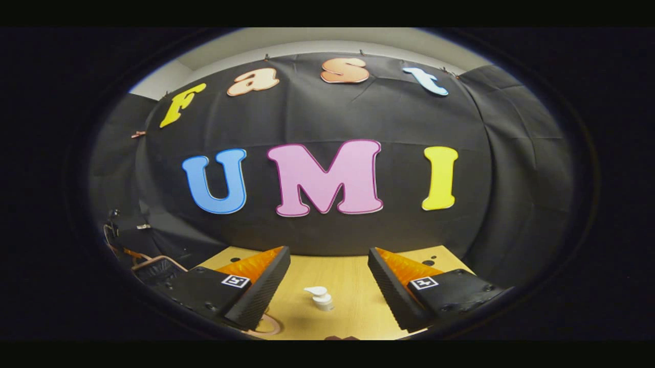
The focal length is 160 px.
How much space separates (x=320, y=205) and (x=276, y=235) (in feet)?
0.791

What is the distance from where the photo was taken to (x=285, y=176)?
0.505 meters

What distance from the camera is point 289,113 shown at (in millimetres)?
447

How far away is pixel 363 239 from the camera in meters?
0.580

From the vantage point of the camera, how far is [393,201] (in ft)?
1.709

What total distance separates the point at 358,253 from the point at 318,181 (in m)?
0.380

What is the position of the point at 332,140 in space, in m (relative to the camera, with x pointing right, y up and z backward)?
(0.016, 0.203, -0.472)

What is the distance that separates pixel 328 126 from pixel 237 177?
1.273 ft

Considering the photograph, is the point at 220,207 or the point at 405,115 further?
the point at 220,207

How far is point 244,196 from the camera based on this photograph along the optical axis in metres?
0.527

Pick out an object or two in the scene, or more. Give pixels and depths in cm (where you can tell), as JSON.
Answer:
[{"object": "suitcase", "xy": [153, 266]}, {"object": "pump bottle", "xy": [320, 298], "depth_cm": 30.2}, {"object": "table", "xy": [352, 271], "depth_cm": 54.4}]

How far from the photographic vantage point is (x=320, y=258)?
632 mm

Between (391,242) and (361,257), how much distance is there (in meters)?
0.150

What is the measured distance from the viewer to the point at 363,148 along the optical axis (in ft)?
1.550

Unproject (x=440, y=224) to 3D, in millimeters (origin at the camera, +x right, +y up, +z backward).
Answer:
(512, -143, -542)

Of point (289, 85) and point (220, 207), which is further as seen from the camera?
point (220, 207)

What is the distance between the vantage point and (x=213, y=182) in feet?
1.654
